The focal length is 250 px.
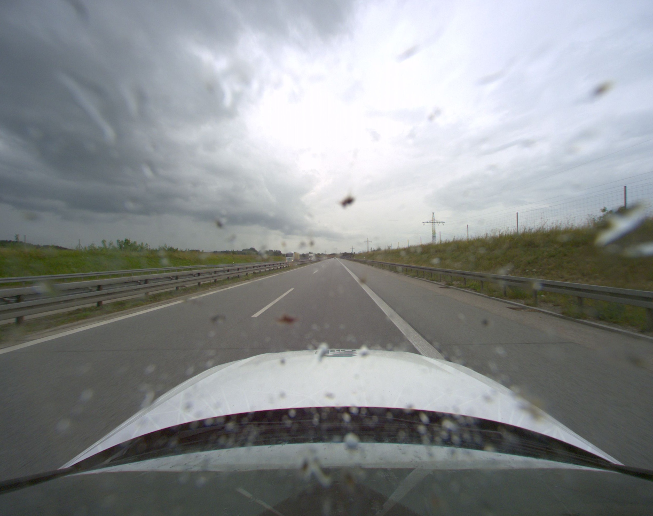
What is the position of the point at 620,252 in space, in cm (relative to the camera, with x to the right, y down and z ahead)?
(913, -17, 756)

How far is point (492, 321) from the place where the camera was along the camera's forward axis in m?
5.57

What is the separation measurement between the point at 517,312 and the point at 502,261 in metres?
6.71

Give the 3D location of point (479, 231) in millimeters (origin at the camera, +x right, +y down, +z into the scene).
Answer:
(11234, -1943, 18128)

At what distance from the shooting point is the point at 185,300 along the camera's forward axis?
9729 millimetres

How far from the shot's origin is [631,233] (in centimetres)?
782

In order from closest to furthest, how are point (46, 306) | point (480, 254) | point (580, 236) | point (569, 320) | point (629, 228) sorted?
point (569, 320), point (46, 306), point (629, 228), point (580, 236), point (480, 254)

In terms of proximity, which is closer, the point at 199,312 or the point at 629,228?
the point at 199,312

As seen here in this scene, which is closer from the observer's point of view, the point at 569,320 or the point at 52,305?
the point at 569,320

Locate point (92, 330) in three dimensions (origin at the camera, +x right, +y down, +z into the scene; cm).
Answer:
(-527, 161, 579)

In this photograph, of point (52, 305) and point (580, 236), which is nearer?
point (52, 305)

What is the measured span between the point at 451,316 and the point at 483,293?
15.3 ft

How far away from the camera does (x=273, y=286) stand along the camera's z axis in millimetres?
14050

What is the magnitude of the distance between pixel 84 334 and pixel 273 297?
546cm

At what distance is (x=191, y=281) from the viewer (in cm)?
1285

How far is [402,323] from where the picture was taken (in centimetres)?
567

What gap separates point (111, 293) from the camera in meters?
8.05

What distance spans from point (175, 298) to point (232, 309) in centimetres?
453

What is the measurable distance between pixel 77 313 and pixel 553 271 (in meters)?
15.6

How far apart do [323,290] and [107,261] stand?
91.2ft

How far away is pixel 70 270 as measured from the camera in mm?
21951

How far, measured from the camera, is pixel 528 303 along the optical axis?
23.9 feet

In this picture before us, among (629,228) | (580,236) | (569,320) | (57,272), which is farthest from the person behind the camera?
(57,272)
